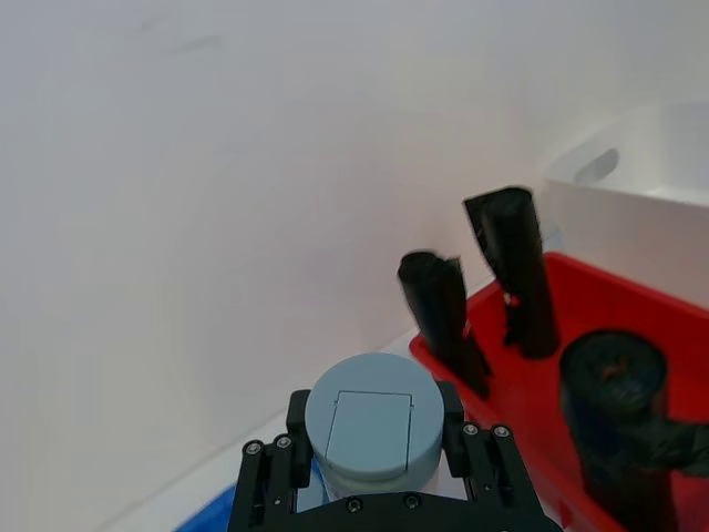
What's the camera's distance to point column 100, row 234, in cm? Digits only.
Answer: 34.6
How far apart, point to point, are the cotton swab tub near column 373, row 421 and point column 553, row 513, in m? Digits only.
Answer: 0.219
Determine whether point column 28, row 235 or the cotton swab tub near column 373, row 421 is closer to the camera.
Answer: cotton swab tub near column 373, row 421
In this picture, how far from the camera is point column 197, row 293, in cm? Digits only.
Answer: 39.5
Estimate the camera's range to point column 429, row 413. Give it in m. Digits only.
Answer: 0.167
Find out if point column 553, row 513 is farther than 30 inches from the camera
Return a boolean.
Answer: false
